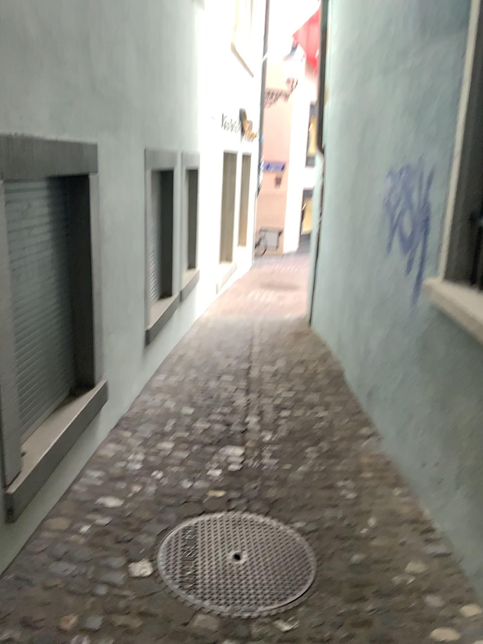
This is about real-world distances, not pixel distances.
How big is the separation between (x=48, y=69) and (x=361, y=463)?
262 cm

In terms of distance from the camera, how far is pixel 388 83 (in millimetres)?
3955

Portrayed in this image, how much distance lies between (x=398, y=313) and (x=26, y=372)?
215 centimetres

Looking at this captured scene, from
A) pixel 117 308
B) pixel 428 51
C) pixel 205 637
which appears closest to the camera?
pixel 205 637

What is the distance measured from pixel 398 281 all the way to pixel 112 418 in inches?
80.9

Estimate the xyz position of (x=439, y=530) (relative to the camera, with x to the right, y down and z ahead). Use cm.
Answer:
(88, 93, 254)

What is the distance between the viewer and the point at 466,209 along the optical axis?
8.83 feet

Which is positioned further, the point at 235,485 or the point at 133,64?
the point at 133,64

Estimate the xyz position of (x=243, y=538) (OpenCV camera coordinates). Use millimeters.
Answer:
(10, 991, 2603)

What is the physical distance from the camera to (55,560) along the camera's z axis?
2.36 metres

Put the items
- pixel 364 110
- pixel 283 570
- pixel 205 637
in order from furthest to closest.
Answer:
pixel 364 110
pixel 283 570
pixel 205 637

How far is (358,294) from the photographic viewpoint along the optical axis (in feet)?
15.0

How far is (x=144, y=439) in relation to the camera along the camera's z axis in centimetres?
359

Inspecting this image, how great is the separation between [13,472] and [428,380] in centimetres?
199

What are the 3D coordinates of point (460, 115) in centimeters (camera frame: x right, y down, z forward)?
(101, -96, 264)

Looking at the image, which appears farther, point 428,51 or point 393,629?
point 428,51

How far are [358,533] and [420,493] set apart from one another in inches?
15.9

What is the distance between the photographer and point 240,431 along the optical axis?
12.5ft

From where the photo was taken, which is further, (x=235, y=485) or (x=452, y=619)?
(x=235, y=485)

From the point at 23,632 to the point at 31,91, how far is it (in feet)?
6.43

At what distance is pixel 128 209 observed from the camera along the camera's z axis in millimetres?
3769

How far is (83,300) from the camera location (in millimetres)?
3105

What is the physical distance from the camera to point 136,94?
395 cm
